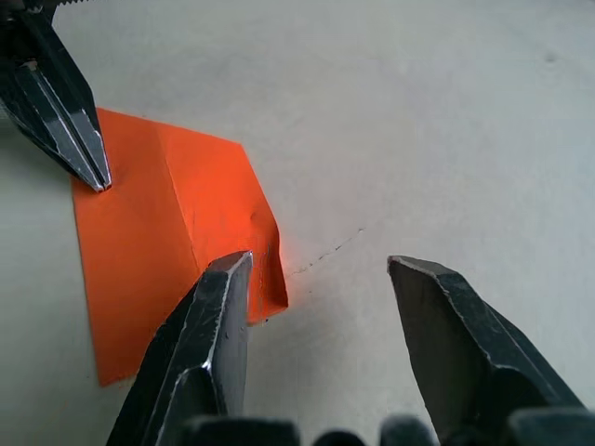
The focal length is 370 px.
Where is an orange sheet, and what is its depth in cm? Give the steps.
Position in the image: (184, 204)
Edges: (81, 249), (275, 223)
Span in the image = √((275 − 81)² + (249 − 223)²) = 196 px
Actual span ≈ 7.1 cm
Distance = focal length × actual span / span in the image = 370 × 7.1 / 196 = 13.4 cm
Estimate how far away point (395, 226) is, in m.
0.148
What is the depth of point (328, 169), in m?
0.162
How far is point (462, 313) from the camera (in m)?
0.066
